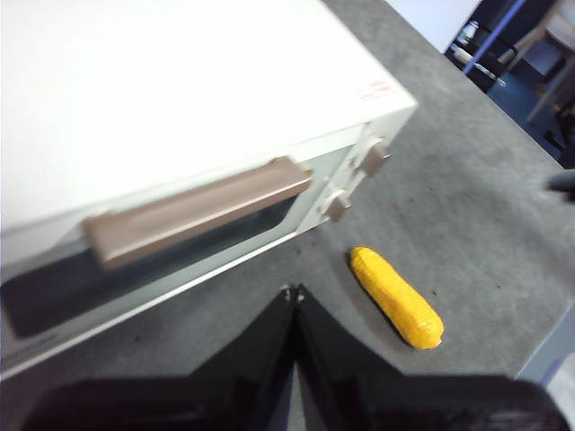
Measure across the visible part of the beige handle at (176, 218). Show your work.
Physical size ≈ 13.5 cm
Opposite edges: (91, 246), (309, 177)
Size in pixels = √((309 − 91)² + (246 − 177)²) = 229 px
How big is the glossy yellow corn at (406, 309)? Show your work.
Physical size ≈ 13.5 cm
Opposite edges: (355, 248), (436, 345)
Size in pixels = √((436 − 355)² + (345 − 248)²) = 126 px
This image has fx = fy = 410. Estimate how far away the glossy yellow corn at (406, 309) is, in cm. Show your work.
Depth = focal length × physical size ÷ size in pixels = 410 × 13.5 ÷ 126 = 43.9 cm
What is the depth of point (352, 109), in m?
0.313
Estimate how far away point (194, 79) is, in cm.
26.9
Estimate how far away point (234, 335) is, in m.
0.393
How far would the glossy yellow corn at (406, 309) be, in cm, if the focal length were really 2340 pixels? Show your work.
Depth = focal length × physical size ÷ size in pixels = 2340 × 13.5 ÷ 126 = 250.7 cm
